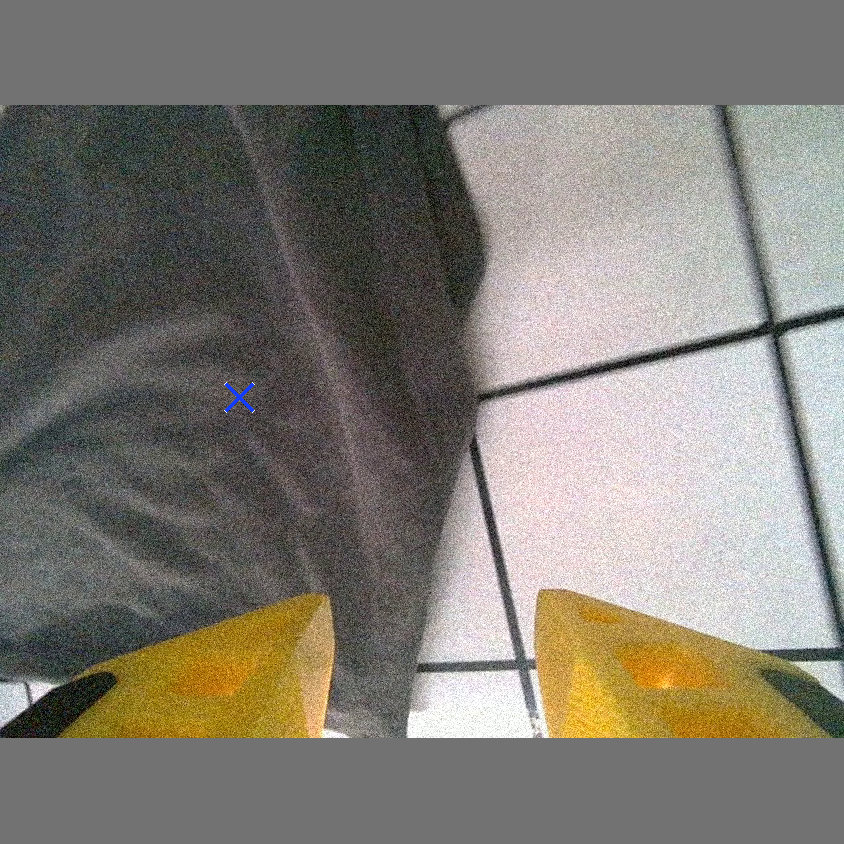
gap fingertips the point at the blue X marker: 17 centimeters
